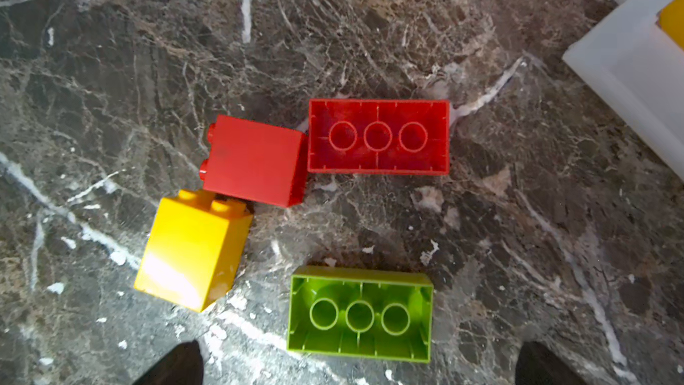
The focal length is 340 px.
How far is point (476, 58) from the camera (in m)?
0.18
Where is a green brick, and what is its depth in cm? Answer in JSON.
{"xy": [358, 312], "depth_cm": 15.6}
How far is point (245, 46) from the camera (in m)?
0.18
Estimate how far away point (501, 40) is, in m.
0.18
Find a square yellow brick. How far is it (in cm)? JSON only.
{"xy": [201, 226], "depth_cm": 14.5}
